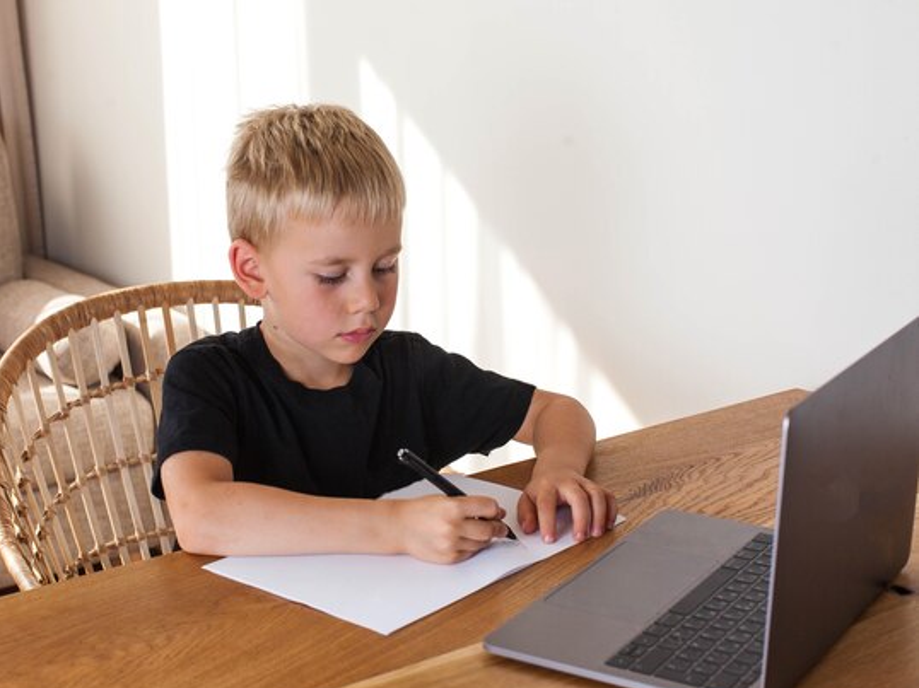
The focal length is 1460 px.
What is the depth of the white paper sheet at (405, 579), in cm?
120.0
